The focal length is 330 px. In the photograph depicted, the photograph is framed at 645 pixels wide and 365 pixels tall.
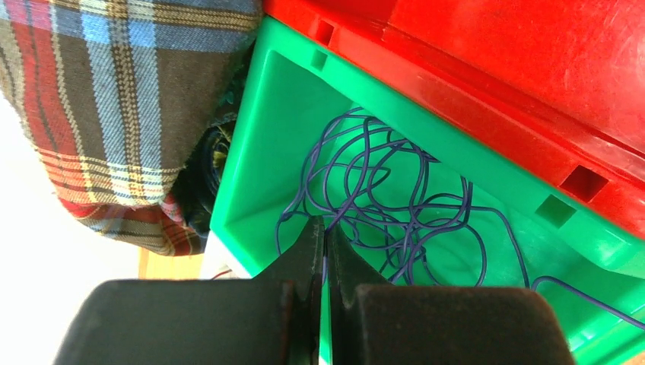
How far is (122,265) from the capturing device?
490mm

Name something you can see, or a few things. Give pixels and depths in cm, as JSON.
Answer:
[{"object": "green bin", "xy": [267, 137], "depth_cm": 16.2}]

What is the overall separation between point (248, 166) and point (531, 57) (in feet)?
0.454

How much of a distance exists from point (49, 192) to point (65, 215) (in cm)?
3.9

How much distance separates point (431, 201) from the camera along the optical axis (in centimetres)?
18.0

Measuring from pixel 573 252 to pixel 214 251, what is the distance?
0.184m

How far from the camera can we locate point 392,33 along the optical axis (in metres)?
0.168

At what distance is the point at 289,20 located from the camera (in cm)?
12.2

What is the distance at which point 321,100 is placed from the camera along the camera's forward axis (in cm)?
17.5

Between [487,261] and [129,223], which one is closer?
[487,261]

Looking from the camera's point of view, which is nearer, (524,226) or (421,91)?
(421,91)

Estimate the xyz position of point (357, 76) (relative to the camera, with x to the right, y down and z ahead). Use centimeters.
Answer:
(1.0, -3.7, 11.0)

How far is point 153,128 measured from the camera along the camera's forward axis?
4.70 inches

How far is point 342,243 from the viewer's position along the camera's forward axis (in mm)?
112

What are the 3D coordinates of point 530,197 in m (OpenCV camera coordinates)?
(0.053, 0.003, 0.085)

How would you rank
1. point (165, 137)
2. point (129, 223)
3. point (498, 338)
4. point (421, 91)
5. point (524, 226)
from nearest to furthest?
point (498, 338)
point (421, 91)
point (165, 137)
point (524, 226)
point (129, 223)

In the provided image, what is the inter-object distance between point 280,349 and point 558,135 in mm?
86

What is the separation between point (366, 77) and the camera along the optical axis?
0.354ft
